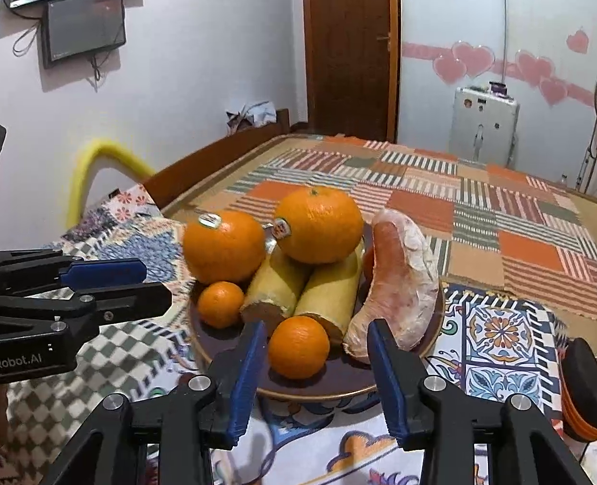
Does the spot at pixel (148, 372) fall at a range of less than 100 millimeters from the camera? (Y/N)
N
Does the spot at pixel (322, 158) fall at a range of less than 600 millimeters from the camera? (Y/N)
N
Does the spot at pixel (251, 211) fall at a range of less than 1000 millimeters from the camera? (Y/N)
Y
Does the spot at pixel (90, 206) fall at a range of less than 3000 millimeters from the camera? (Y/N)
Y
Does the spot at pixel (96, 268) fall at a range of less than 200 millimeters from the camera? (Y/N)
Y
